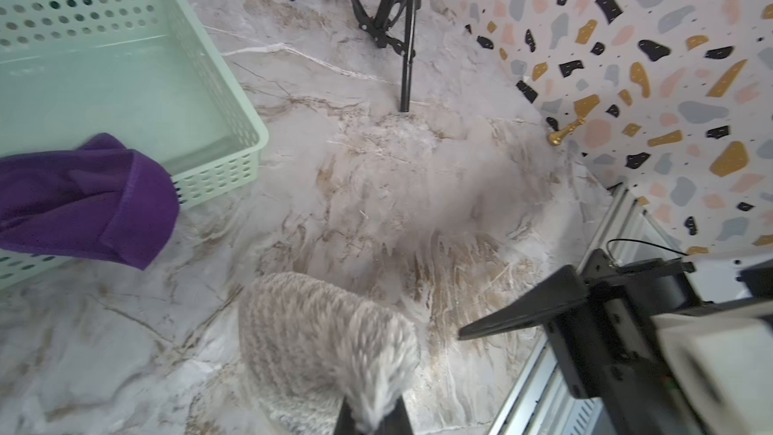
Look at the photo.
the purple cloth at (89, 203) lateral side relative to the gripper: Left.
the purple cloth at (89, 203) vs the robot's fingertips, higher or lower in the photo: Higher.
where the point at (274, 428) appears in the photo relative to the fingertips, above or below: Below.
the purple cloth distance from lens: 0.246 metres.
